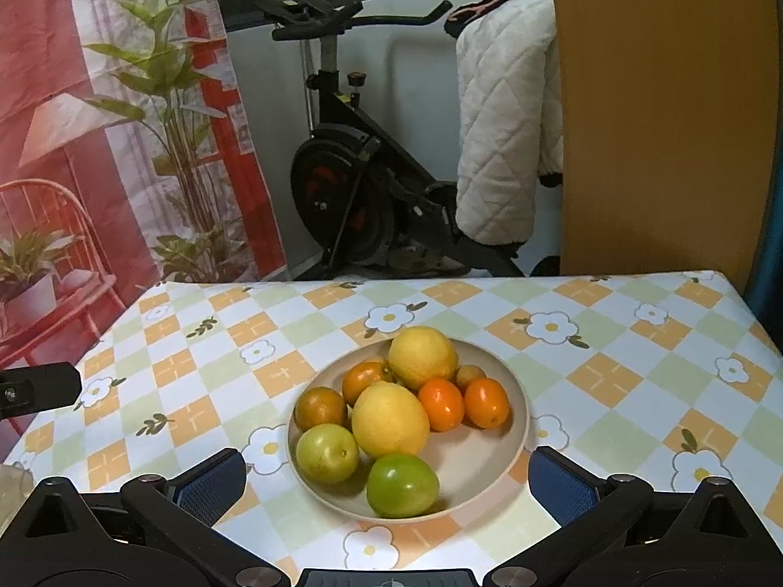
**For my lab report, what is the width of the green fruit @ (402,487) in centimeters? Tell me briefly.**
Just about 4.8 centimeters.

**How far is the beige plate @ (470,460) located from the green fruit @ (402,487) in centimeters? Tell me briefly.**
My estimate is 7.3 centimeters.

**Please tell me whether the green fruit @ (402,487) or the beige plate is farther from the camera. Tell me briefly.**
The beige plate is the farther one.

